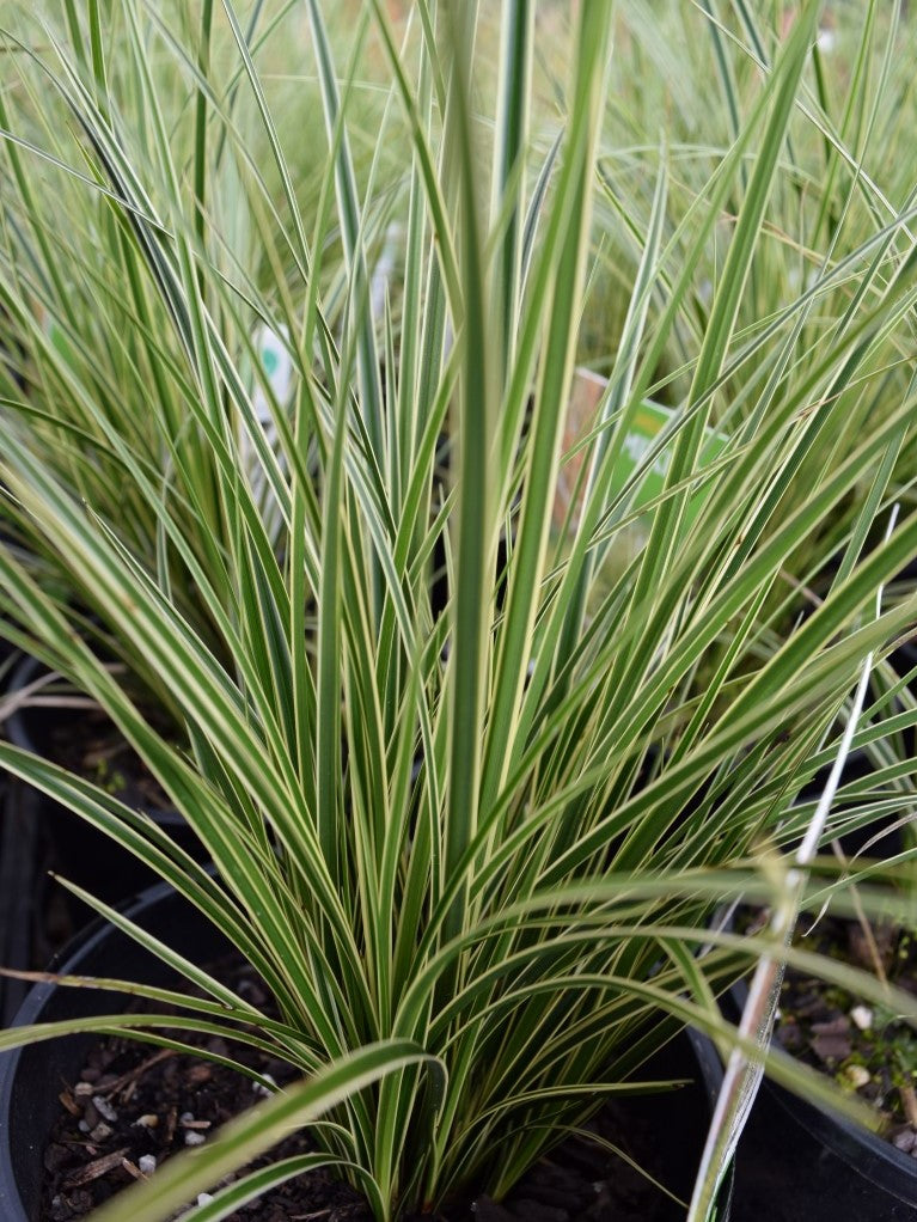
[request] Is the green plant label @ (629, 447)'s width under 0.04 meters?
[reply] No.
